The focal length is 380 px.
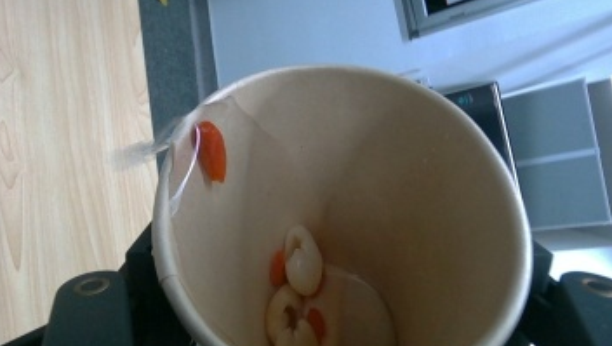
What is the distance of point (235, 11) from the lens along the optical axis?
1.672 meters

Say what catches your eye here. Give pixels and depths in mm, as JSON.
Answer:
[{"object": "tan paper cup", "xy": [341, 230], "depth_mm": 144}]

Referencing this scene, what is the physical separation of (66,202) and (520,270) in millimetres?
409

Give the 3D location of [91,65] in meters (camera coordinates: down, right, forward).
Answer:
(-0.125, -0.250, 0.430)

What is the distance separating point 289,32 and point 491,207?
1.607 m

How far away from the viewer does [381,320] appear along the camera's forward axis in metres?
0.132

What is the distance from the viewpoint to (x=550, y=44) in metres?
1.420

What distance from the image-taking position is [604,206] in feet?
6.100

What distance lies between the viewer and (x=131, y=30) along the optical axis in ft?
1.653

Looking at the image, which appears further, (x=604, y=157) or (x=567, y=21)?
(x=604, y=157)

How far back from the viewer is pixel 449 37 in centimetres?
138.4

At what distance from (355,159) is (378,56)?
1.430 meters

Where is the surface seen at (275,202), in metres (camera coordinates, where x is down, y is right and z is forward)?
(0.010, -0.010, 0.125)

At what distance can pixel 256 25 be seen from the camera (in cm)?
163.0

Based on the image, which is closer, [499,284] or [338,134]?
[499,284]

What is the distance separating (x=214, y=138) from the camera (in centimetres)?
9.0

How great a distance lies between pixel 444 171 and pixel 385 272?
53 mm

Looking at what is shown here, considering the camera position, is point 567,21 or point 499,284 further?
point 567,21
